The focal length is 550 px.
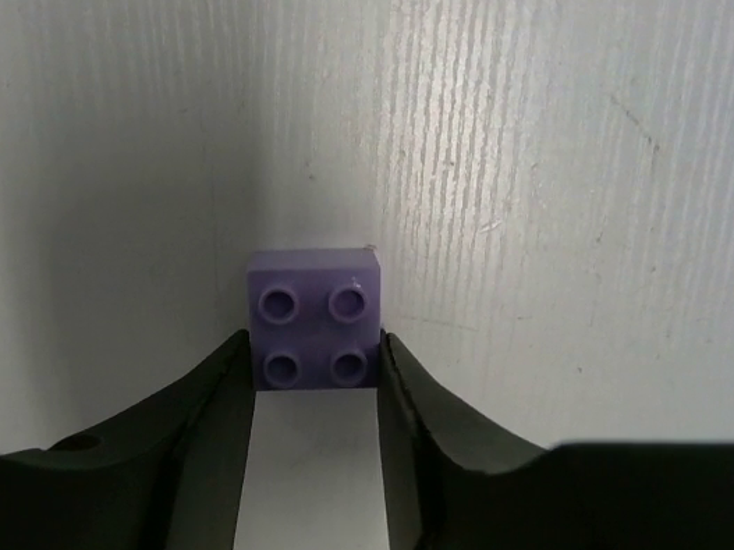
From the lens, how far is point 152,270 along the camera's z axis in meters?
0.140

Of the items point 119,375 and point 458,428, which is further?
point 119,375

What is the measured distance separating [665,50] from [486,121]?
0.155ft

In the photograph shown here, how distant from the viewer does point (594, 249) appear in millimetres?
151

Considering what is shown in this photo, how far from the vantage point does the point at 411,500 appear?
0.079 m

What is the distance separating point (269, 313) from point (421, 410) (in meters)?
0.049

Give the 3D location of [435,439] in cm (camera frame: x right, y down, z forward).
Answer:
(1.0, 2.3, 7.8)

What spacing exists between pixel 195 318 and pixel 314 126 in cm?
5.9

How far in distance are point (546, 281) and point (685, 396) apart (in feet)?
0.196

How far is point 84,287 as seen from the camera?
0.140 meters

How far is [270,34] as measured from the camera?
5.05 inches

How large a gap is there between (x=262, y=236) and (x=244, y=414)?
0.046 metres

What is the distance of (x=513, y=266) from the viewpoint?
0.492 ft

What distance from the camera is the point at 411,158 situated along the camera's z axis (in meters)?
0.140

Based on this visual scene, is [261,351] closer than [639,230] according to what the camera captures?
Yes

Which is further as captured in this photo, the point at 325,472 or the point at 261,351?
the point at 325,472

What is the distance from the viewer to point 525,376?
0.159m

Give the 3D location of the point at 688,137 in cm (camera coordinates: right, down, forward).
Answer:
(8.3, -3.6, 14.5)

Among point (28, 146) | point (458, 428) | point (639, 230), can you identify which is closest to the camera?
point (458, 428)

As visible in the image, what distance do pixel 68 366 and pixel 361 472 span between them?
89mm

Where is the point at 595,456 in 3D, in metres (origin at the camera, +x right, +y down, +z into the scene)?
(0.014, 0.011, 0.034)

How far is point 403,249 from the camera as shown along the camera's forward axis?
14.5 cm

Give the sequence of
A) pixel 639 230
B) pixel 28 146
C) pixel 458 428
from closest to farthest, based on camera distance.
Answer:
pixel 458 428 < pixel 28 146 < pixel 639 230
